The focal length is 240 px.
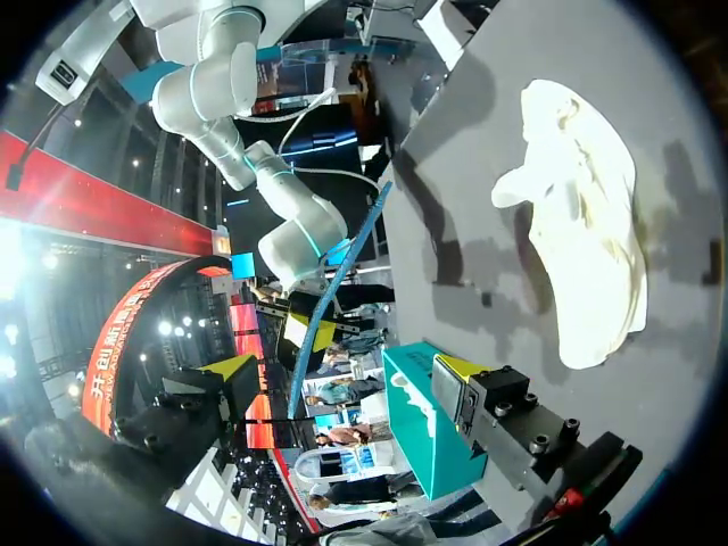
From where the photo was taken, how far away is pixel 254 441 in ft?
18.842

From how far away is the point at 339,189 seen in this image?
2372mm

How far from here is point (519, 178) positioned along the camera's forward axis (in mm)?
120

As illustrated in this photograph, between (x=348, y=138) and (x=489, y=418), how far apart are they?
2.755 m

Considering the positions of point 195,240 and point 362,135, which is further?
point 195,240

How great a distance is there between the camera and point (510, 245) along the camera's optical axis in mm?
318

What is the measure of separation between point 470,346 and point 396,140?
8.590 ft

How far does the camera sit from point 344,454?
5005 millimetres

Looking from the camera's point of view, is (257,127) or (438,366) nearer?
(438,366)

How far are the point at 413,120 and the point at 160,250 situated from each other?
16.498 feet

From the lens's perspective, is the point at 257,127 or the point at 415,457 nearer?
the point at 415,457

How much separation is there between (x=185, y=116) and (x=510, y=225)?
1.797ft

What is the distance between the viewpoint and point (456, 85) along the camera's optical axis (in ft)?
1.076

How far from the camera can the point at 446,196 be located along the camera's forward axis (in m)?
0.482

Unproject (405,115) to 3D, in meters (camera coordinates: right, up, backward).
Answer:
(0.522, 1.605, -2.070)

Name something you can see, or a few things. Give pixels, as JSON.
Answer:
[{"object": "white cloth", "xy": [579, 226]}, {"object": "insole", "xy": [419, 398]}]

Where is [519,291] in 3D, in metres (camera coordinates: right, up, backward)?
(0.253, -0.032, -0.308)

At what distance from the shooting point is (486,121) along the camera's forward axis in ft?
0.968
